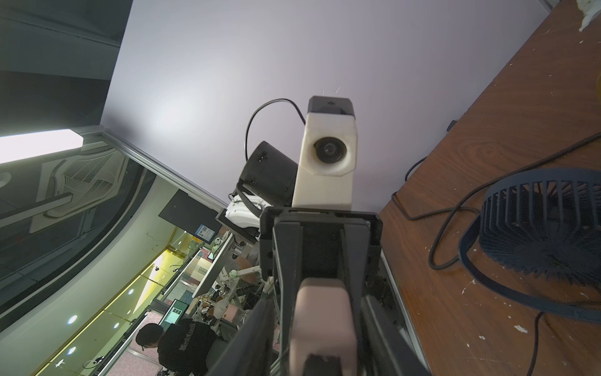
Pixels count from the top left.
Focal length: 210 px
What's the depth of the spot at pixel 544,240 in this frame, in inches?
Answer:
8.4 in or so.
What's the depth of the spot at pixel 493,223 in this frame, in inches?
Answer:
9.4 in or so.
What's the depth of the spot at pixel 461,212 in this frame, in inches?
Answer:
16.6 in or so.
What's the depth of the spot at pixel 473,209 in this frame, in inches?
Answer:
15.6 in or so.
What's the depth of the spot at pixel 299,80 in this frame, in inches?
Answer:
23.7 in or so.
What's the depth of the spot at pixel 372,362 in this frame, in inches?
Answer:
2.5 in or so.
